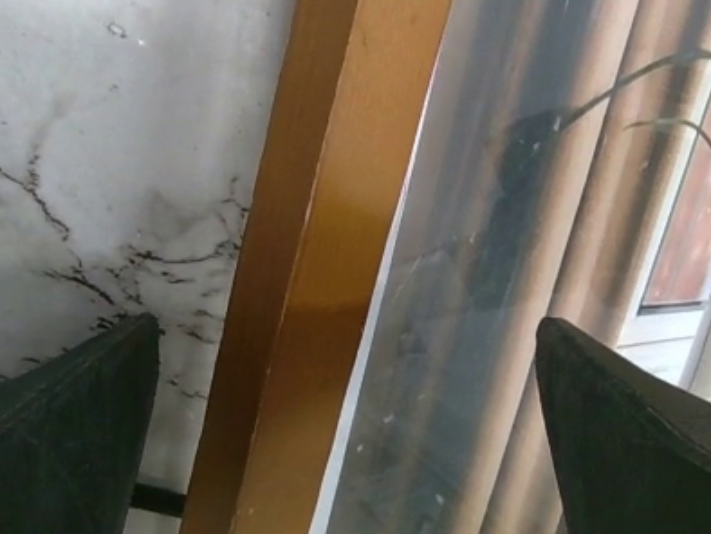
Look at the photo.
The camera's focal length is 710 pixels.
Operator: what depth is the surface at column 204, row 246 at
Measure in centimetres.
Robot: 15.7 centimetres
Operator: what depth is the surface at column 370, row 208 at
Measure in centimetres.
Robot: 13.5 centimetres
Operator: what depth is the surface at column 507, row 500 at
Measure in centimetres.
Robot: 23.1 centimetres
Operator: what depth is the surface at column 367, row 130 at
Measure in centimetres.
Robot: 12.8 centimetres
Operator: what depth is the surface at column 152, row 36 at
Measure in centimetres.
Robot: 13.8 centimetres
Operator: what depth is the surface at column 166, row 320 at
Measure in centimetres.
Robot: 15.7 centimetres
